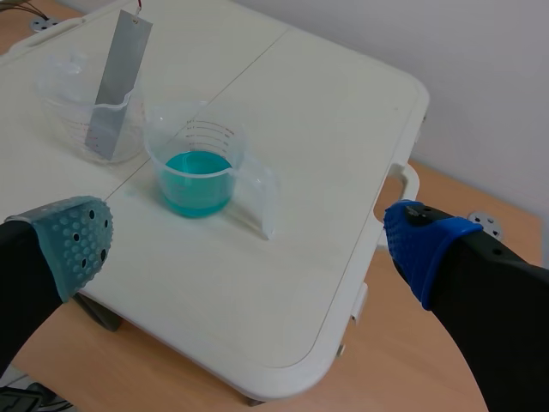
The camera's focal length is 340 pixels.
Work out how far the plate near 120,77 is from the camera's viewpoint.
approximately 345 mm
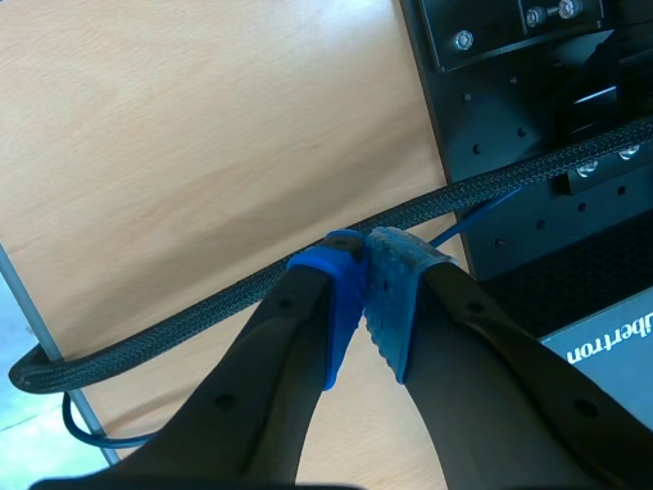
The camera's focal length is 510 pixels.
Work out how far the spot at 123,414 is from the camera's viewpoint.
approximately 286 mm
